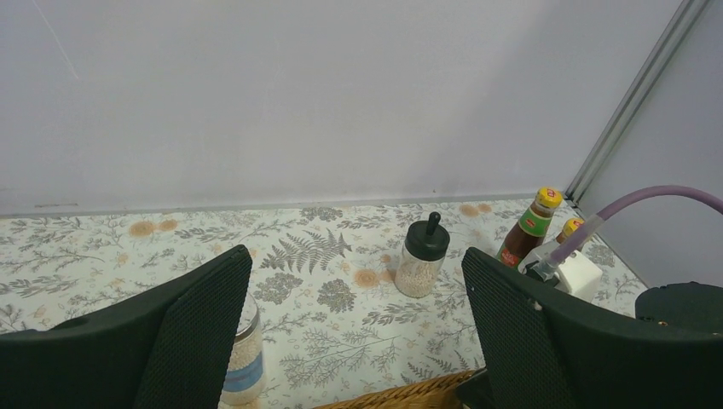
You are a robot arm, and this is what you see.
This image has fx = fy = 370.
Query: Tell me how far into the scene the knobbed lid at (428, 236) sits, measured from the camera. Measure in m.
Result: 0.523 m.
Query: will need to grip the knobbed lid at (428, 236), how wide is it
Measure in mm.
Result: 63 mm.
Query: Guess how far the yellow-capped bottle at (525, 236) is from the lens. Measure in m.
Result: 0.534 m.
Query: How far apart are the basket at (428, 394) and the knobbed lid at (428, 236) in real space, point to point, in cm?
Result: 20.5 cm.
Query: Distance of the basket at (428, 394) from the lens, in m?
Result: 0.404 m.
